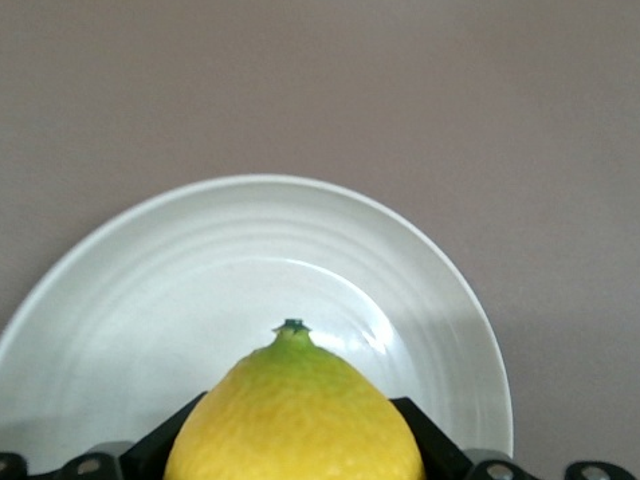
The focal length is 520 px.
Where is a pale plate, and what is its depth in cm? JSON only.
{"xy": [134, 325], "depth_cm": 18.9}
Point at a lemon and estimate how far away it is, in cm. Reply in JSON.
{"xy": [291, 455], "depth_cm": 10.2}
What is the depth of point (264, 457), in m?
0.10
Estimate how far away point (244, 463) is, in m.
0.10
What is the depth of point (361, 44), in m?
0.25
